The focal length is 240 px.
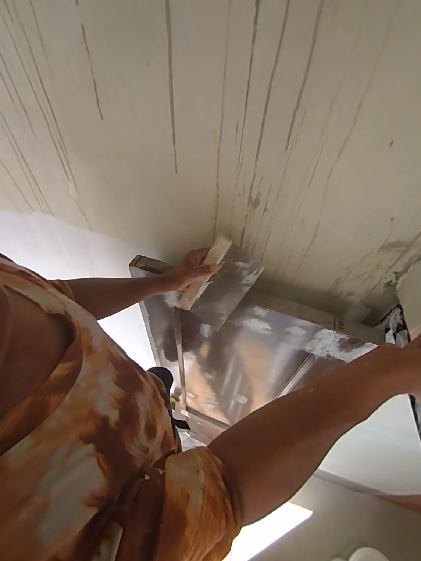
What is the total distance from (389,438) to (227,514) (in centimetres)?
154.0

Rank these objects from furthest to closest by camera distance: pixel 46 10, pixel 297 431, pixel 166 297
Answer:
1. pixel 166 297
2. pixel 46 10
3. pixel 297 431

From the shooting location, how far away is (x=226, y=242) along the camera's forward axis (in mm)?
482

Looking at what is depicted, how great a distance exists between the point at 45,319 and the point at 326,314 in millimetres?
512

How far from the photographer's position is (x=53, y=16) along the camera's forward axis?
380mm

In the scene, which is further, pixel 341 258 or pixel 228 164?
pixel 341 258

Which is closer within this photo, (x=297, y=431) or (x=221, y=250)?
(x=297, y=431)

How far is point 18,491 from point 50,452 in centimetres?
2.5

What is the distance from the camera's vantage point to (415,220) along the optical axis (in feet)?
1.344

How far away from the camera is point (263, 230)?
0.521 meters

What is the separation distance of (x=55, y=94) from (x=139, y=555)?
2.174 feet

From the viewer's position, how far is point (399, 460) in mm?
1287

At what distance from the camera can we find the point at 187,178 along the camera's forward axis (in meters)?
0.494

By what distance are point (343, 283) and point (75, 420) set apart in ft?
1.845

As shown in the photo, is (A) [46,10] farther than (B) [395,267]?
No

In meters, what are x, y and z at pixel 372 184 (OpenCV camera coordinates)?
(0.278, -0.164, 0.396)

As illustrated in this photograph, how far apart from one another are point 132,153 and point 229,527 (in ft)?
1.938

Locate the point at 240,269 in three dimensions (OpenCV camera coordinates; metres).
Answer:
(0.065, -0.025, 0.498)

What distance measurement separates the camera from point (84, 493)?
155 mm

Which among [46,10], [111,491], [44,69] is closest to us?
[111,491]

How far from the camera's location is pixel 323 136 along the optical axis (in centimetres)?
36.9

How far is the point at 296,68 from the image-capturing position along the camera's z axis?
32.3cm

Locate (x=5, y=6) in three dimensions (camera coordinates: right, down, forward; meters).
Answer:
(-0.328, -0.441, 0.396)
